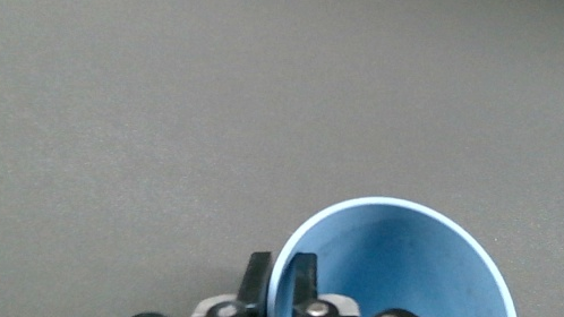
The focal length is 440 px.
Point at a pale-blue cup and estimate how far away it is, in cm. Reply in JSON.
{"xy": [389, 251], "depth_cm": 18.4}
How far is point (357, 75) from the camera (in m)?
0.304
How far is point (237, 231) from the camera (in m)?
0.254
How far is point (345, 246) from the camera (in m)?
0.185
